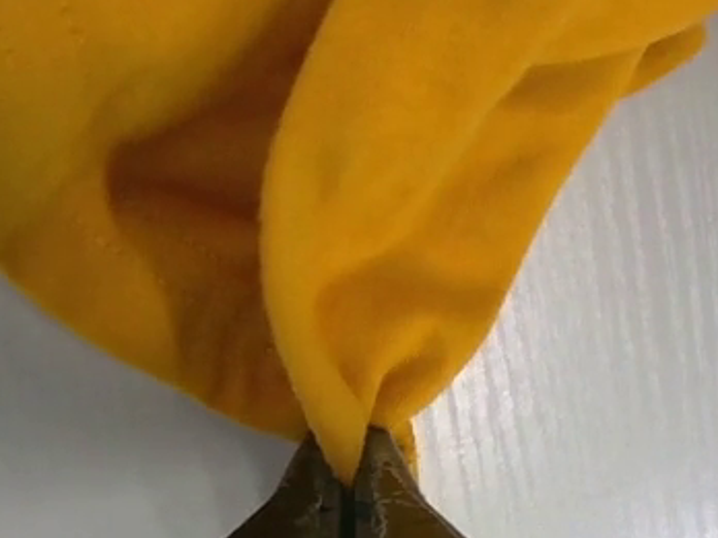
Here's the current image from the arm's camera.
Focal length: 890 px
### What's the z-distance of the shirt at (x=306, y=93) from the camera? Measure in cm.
11.9 cm.

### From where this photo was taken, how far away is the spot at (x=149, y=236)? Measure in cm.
About 12.8 cm.

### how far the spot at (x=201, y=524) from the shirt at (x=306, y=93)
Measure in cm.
About 7.5 cm, straight-line.

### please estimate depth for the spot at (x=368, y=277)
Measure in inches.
About 5.3 in.

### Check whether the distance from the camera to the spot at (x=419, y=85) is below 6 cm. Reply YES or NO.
NO

